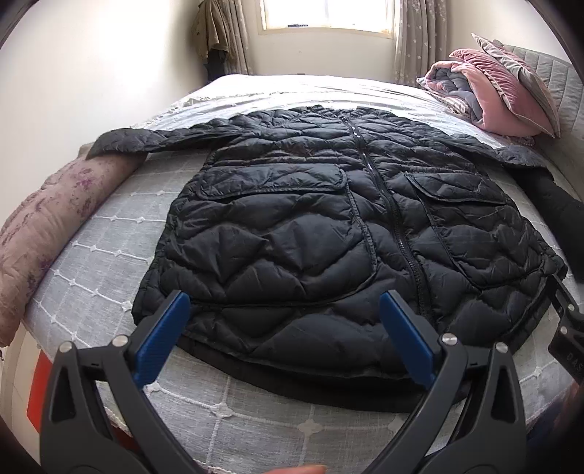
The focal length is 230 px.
Is it the case that point (400,238) lies farther from the camera than point (278,54)?
Answer:
nope
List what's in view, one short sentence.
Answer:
A black puffer jacket on a bed with a grey patterned cover, some pillows, a pink blanket or cushion, a window with curtains, and dark gripper fingers.
Next, the distance between the bed @ (110,233) and point (176,375). I need it in millimetres. Use a full sentence.
Answer:
A straight line from the bed @ (110,233) to point (176,375) would be 270 mm long.
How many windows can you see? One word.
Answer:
One
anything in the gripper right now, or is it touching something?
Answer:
Not holding anything
Which has more distance from the camera: point (454,200) or the bed @ (110,233)? Use a full sentence.
Answer:
Checking the bed @ (110,233) against point (454,200), the farther from the camera turns out to be the bed @ (110,233).
distance from camera to point (316,211), in millimetres? Tell me briefly.
Answer:
The camera sees point (316,211) at a depth of 247 mm.
